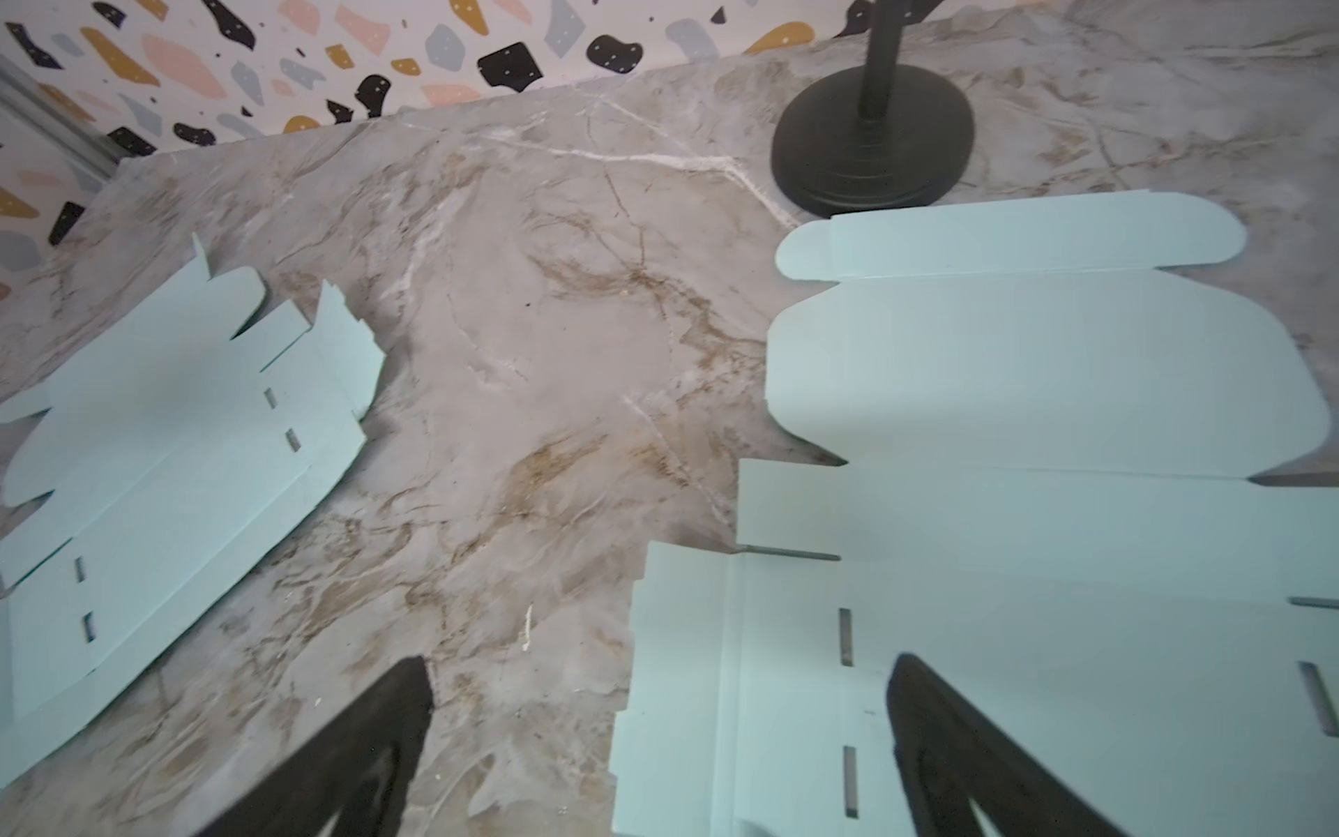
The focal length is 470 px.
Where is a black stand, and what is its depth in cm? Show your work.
Location: (872, 144)
Edge pixels: (813, 213), (932, 73)
Apparent size = √((932 - 813)² + (213 - 73)²) = 184 px
Real size ≈ 11.0 cm
Depth = focal length · real size / apparent size = 470 · 11.0 / 184 = 28.1 cm
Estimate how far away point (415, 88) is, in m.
0.45
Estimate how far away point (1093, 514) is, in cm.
18.6
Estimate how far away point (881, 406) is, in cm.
22.1
